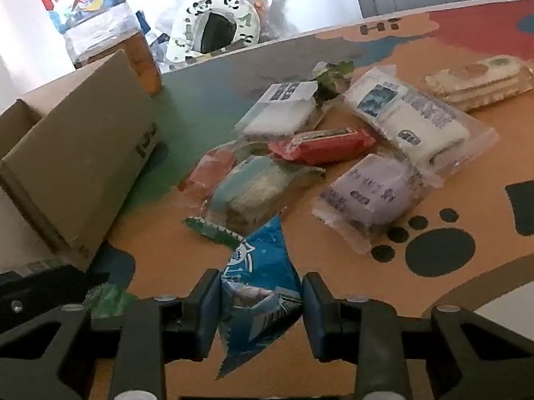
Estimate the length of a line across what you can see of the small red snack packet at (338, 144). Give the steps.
Physical size ≈ 6.7 cm
Opposite edges: (277, 155), (374, 138)
Size in pixels = sqrt((374 - 277)^2 + (155 - 138)^2) = 98 px
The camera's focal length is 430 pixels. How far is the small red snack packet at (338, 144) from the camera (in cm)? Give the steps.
Distance from the camera = focal length * physical size / size in pixels = 430 * 6.7 / 98 = 29.4 cm
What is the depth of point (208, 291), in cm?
11.7
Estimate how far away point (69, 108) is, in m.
0.282
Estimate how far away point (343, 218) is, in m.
0.213
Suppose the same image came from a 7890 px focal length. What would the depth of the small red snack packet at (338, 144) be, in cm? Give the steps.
Distance from the camera = focal length * physical size / size in pixels = 7890 * 6.7 / 98 = 539.4 cm
